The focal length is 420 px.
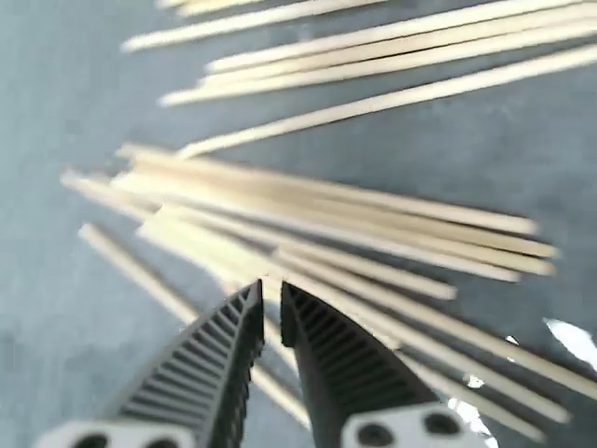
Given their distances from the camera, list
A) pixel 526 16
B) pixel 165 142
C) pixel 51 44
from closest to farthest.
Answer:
pixel 526 16
pixel 165 142
pixel 51 44

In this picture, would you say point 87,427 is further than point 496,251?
No

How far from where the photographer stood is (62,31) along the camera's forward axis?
0.239 metres

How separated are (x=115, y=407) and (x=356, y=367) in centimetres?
5.0

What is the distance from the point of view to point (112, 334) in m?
0.241

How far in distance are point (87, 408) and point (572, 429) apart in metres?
0.250

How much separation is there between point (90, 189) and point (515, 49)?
0.217 metres

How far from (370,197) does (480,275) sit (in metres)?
0.054

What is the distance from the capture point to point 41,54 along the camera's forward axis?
0.246 metres

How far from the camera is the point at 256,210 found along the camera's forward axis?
200mm

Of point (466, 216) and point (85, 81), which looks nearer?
point (466, 216)

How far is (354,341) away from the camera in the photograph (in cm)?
10.2

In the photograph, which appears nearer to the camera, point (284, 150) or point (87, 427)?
point (87, 427)

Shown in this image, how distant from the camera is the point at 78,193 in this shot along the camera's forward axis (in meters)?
0.243

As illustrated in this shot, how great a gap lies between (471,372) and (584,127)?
0.335 feet

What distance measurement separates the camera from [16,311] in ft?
0.885

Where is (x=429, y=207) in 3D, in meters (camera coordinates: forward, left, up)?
(0.172, -0.054, 0.007)

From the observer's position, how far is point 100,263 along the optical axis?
24.1 centimetres

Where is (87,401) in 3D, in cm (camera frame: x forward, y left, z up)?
(25.2, 12.5, -10.5)

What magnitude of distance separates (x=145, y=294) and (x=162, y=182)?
63mm

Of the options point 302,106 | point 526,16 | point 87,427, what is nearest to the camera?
point 87,427

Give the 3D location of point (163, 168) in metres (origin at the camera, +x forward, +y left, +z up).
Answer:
(0.216, 0.068, 0.029)

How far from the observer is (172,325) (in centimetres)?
22.5
